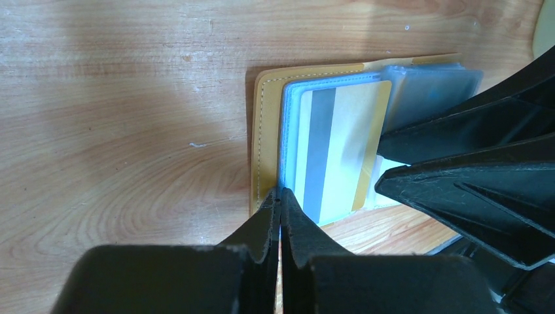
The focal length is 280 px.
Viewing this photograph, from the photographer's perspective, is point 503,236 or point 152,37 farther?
point 503,236

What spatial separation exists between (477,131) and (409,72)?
1.91 inches

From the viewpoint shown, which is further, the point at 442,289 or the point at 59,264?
the point at 59,264

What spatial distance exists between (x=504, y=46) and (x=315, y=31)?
7.44 inches

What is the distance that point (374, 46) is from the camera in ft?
0.48

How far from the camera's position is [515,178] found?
0.386ft

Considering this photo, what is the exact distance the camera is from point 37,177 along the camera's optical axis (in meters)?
0.09

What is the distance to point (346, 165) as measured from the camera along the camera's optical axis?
6.34 inches

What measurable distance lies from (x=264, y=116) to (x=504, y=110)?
0.401 feet

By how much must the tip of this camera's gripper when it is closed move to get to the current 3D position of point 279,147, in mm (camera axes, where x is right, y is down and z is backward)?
(0, -23, 13)

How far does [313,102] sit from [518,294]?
0.42 meters

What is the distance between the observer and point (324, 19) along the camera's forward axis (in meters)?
0.12

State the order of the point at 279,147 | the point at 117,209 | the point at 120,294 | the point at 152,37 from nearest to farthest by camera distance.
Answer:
the point at 120,294 → the point at 152,37 → the point at 117,209 → the point at 279,147

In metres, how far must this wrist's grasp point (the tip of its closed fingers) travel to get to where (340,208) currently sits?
0.05

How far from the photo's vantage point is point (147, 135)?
105 mm

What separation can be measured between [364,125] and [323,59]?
4.3 centimetres

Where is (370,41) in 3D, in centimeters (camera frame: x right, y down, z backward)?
(4.5, -6.0, -14.2)

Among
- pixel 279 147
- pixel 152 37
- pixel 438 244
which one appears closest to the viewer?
pixel 152 37

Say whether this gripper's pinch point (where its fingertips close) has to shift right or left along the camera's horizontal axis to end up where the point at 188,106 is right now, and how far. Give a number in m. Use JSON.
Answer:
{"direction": "left", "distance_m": 0.034}

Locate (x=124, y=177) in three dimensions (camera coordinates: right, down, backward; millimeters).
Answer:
(-61, 7, -107)

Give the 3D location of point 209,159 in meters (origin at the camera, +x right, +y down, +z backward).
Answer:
(-0.032, 0.000, -0.124)

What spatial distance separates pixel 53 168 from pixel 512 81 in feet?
0.67

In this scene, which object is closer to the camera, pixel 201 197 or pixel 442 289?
pixel 442 289

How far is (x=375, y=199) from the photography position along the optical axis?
18.8cm

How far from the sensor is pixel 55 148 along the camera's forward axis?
9.1 cm

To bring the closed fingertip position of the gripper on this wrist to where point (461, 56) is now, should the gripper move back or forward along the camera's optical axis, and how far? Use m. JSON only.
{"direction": "forward", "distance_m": 0.043}

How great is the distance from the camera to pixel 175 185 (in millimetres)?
121
